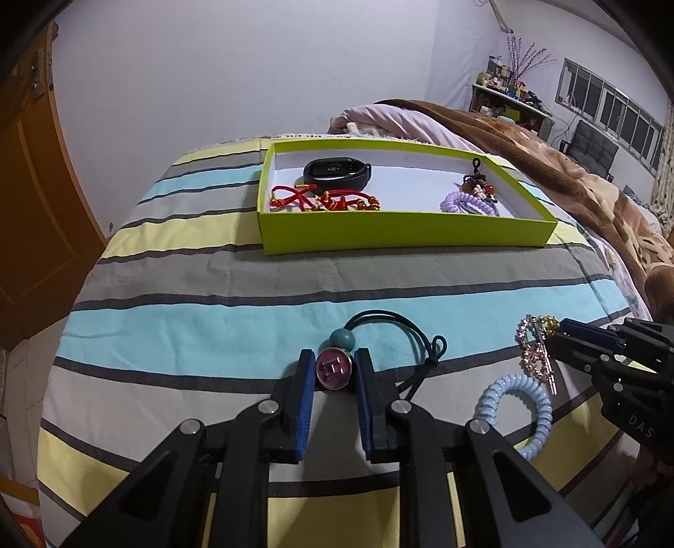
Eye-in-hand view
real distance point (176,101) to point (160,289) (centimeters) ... 108
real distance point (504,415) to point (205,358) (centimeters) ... 16
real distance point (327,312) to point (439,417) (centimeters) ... 8
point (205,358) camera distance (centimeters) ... 12
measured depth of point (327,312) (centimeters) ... 15
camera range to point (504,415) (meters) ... 0.11
